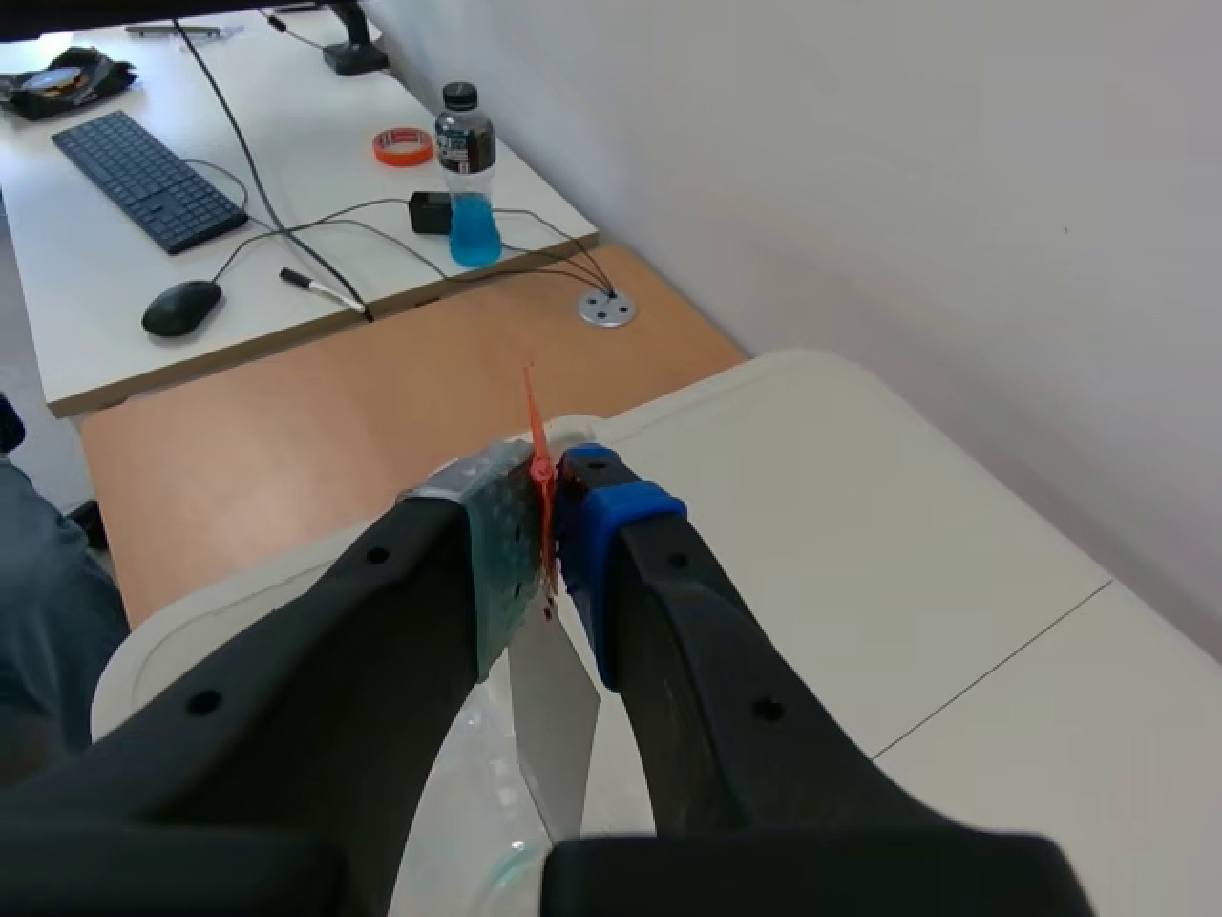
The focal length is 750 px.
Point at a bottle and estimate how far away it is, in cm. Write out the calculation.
Location: (464, 128)
Edge pixels: (462, 82), (472, 265)
Apparent size = √((472 − 462)² + (265 − 82)²) = 183 px
Physical size ≈ 22.5 cm
Distance from the camera = focal length × physical size ÷ apparent size = 750 × 22.5 ÷ 183 = 92.2 cm
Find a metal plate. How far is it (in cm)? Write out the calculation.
Location: (604, 310)
Edge pixels: (577, 309), (636, 309)
Apparent size = 636 − 577 = 59 px
Physical size ≈ 7.5 cm
Distance from the camera = focal length × physical size ÷ apparent size = 750 × 7.5 ÷ 59 = 95.3 cm
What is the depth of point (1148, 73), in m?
0.448
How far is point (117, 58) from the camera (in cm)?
135.0
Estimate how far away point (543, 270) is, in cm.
100.3
